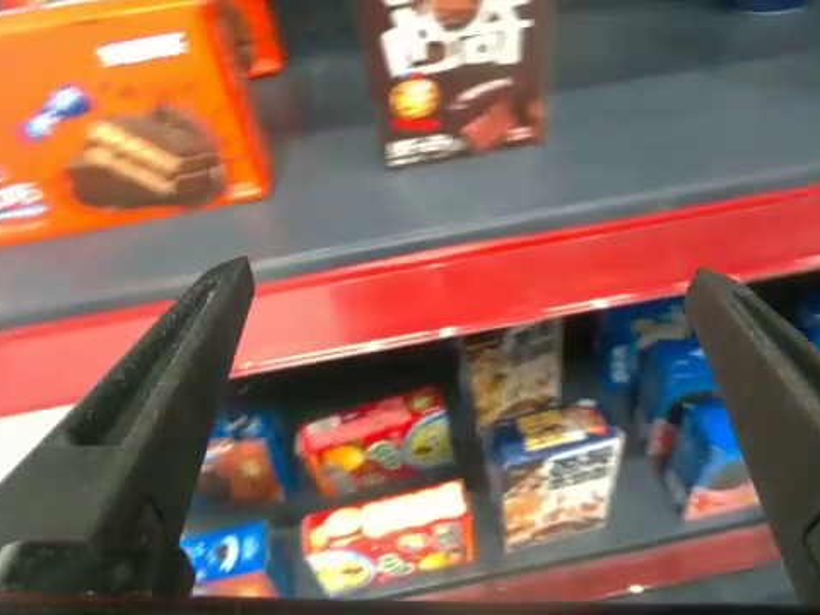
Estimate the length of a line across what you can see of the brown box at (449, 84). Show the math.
True span ≈ 9.1 cm
Endpoints: (373, 84), (547, 84)
Span in pixels = 547 - 373 = 174 px
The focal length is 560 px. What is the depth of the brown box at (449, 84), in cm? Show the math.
Depth = focal length * true span / span in pixels = 560 * 9.1 / 174 = 29.3 cm
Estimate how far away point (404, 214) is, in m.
0.276
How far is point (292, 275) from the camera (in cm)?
26.0
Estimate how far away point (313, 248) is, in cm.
26.3
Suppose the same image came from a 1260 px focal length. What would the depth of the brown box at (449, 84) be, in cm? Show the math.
Depth = focal length * true span / span in pixels = 1260 * 9.1 / 174 = 65.9 cm
